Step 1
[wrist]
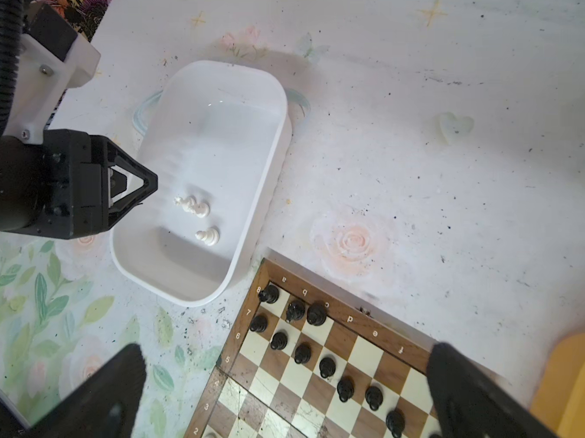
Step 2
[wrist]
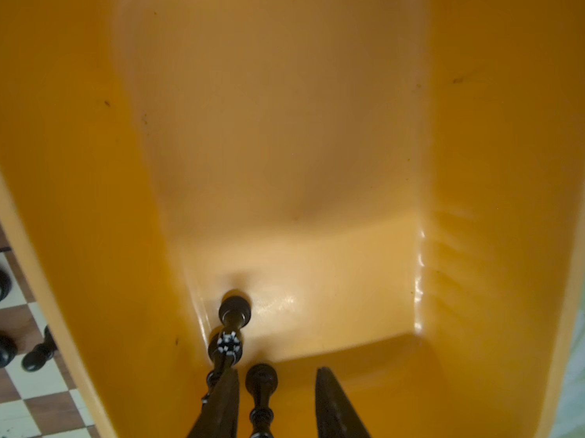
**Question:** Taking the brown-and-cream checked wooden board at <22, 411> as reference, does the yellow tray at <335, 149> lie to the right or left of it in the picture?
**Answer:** right

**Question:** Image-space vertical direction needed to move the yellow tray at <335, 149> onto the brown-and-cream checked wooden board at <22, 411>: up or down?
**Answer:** down

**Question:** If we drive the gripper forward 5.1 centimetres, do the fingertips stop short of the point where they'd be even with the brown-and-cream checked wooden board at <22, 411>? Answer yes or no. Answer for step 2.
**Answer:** No.

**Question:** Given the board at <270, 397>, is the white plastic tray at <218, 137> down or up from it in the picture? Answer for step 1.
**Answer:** up

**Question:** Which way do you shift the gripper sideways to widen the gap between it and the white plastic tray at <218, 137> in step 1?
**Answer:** right

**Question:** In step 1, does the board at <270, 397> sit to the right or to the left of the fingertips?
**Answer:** left

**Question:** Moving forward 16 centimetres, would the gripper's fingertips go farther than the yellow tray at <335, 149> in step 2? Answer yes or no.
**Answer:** Yes.

